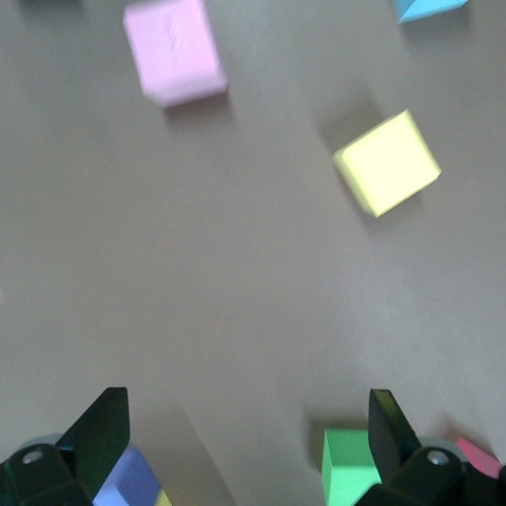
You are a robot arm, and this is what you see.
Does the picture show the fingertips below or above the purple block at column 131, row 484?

above

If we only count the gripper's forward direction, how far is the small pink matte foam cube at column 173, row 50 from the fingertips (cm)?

17.8

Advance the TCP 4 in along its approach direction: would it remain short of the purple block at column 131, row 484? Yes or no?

yes

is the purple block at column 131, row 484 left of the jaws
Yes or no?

yes

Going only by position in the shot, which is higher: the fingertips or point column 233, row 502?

the fingertips

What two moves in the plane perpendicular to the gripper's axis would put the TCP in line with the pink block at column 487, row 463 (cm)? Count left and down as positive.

[-24.3, +18.6]

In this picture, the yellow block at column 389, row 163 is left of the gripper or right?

right

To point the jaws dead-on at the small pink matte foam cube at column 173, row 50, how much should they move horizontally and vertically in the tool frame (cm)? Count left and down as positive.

[+7.0, -21.3]

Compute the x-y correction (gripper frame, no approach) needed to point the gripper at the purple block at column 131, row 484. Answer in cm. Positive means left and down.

[+14.1, +19.9]

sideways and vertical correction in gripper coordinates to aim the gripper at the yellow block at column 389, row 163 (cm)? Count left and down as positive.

[-10.5, -12.4]

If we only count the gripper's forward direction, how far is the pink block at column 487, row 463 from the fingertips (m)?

0.263

